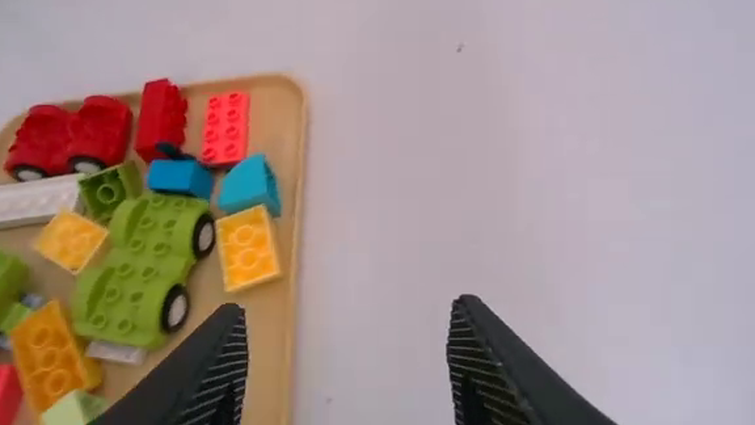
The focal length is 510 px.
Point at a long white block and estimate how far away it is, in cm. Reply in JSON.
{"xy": [21, 205], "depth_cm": 37.1}
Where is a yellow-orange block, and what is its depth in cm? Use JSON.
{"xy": [249, 248], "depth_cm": 30.7}
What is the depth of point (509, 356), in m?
0.069
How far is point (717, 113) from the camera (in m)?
0.321
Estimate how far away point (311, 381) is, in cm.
28.0
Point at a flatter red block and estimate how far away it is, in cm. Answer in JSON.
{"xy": [226, 126], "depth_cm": 38.0}
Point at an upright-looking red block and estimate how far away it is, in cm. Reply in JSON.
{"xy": [161, 116], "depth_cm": 36.7}
